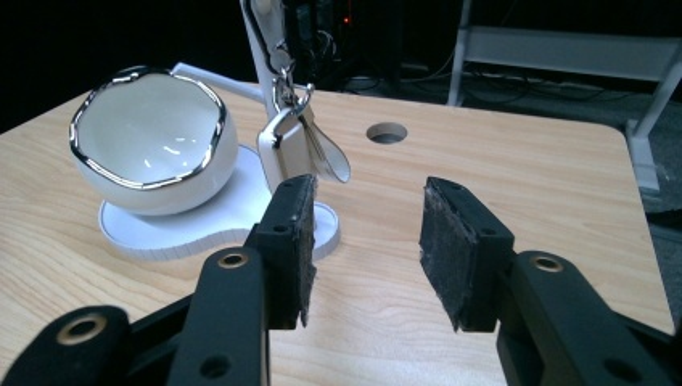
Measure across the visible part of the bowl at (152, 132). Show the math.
True size ≈ 12.7 cm
Opposite edges: (103, 86), (207, 198)
Apparent size = √((207 - 103)² + (198 - 86)²) = 153 px
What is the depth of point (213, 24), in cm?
150.9
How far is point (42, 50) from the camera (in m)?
1.054
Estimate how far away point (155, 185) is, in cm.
27.3
